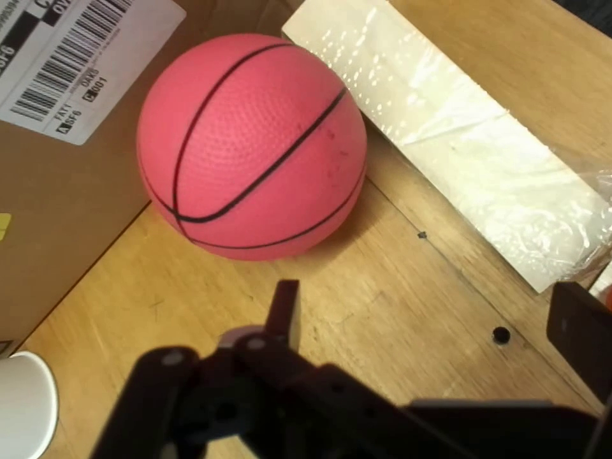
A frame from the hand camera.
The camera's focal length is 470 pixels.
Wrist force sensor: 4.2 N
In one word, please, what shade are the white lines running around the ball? Black
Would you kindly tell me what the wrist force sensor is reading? 4.2 N
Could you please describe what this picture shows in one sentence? A pink ball with black lines sits on a wooden surface beside a labelled cardboard box and a long pale item in clear plastic, with dark gripper parts in the foreground.
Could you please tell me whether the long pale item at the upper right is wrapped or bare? Wrapped in clear plastic
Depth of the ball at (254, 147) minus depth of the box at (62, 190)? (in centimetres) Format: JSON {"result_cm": -11.7}
